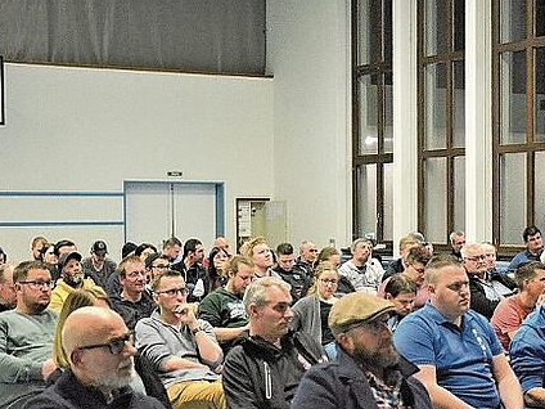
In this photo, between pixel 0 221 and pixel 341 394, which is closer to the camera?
pixel 341 394

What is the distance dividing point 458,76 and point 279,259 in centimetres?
513

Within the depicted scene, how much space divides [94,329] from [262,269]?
5.30m

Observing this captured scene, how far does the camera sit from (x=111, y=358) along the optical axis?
10.9ft

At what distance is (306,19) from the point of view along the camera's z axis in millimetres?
17075

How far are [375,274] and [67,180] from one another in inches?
241

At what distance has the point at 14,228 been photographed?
15.4m

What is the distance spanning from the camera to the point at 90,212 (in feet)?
52.7

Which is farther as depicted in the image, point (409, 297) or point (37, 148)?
point (37, 148)

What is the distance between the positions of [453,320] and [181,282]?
4.82 ft

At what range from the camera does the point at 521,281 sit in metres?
6.43

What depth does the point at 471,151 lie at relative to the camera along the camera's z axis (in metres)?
14.2

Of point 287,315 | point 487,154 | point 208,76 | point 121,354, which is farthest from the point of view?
point 208,76

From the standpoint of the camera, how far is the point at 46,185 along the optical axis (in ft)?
51.7

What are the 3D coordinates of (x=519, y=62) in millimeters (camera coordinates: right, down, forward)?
(3064, -1762, 13884)

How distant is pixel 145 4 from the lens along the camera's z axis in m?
16.9

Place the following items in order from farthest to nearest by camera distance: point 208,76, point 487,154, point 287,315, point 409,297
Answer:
point 208,76 > point 487,154 > point 409,297 > point 287,315

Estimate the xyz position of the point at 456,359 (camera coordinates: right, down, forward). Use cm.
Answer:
(79, 67, 481)

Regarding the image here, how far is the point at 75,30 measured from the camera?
16402mm

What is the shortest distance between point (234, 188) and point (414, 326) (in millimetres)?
12586

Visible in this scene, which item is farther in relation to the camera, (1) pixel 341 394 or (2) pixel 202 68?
(2) pixel 202 68

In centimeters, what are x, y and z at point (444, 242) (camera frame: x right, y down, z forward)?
(231, 51, 1508)

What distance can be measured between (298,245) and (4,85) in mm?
4878
